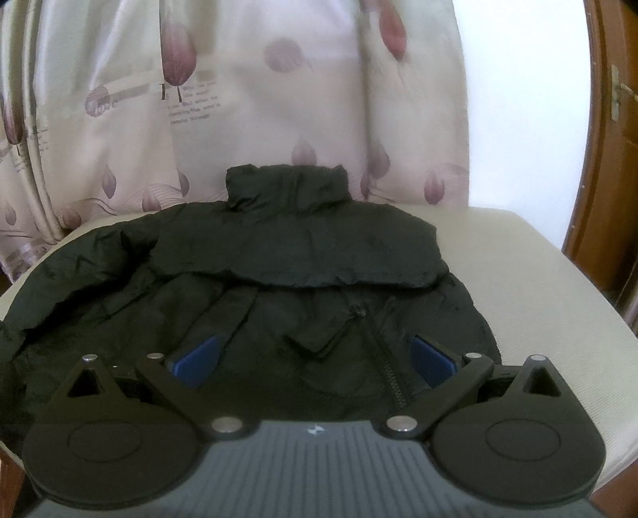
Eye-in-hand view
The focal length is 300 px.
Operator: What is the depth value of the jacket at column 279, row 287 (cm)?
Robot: 35 cm
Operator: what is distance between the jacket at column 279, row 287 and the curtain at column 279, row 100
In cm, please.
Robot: 41 cm
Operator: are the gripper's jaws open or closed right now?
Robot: open
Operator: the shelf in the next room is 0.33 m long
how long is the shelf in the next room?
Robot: 0.33 m
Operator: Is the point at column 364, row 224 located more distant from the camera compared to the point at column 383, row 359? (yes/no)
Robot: Yes
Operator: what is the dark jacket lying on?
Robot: a cream-coloured surface
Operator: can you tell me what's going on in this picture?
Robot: a dark jacket is spread out on a cream-coloured surface in front of a leaf-patterned curtain, with a two-fingered gripper in the foreground.
